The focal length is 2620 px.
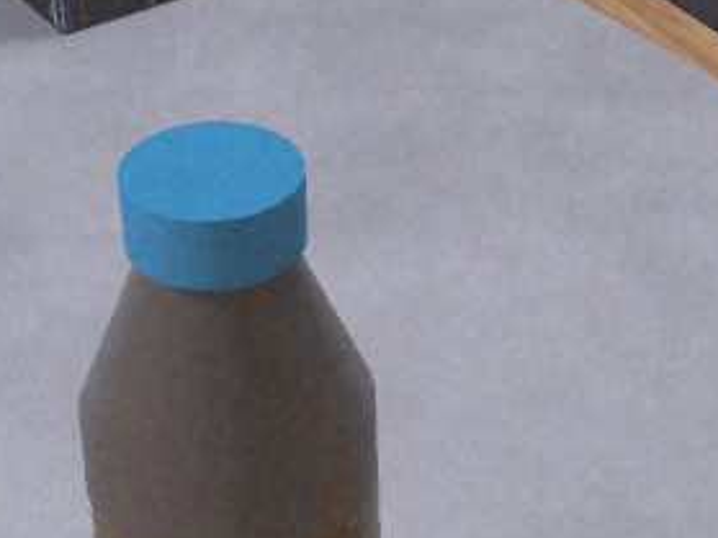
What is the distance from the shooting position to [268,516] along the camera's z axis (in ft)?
1.410

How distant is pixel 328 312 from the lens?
0.435 m

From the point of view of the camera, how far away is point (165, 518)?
1.414 feet

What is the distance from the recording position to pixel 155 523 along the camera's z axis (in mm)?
433

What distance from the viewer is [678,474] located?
0.591m
